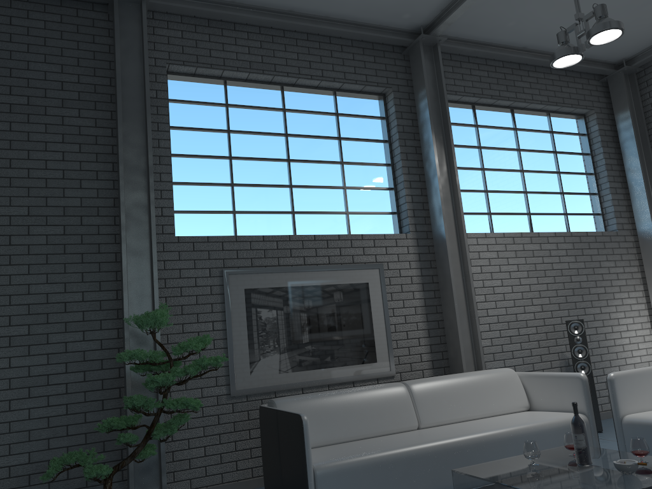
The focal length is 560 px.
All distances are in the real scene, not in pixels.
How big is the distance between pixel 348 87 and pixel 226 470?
3641 mm

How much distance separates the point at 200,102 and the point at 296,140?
93 cm

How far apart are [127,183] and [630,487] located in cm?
366

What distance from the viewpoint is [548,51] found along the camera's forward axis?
6.28m

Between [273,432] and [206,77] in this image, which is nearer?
[273,432]

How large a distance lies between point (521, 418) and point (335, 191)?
8.38 ft

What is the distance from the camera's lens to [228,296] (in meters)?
4.56

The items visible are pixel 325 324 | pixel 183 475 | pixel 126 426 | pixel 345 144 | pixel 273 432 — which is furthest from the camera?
pixel 345 144

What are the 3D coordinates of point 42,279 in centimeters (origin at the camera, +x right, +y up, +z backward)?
(-205, -25, -407)

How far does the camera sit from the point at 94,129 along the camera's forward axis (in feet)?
14.5

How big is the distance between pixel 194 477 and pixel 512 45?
5238 millimetres

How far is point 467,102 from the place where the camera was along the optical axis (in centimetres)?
620

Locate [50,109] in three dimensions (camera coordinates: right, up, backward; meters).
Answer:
(-2.11, 1.03, -4.33)

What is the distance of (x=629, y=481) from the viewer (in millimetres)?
2559

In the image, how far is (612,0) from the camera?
5.40m

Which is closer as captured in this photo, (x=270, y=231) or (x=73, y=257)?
(x=73, y=257)

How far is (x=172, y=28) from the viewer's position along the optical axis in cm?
485

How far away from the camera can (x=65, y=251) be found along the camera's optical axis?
13.7ft

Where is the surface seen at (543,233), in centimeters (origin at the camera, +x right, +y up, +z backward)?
(233, 11, -606)

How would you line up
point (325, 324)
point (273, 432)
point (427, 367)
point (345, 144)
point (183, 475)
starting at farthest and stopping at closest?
point (345, 144), point (427, 367), point (325, 324), point (183, 475), point (273, 432)

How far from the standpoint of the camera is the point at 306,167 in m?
5.32

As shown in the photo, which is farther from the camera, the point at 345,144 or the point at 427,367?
the point at 345,144

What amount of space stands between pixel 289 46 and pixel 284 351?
9.21 feet
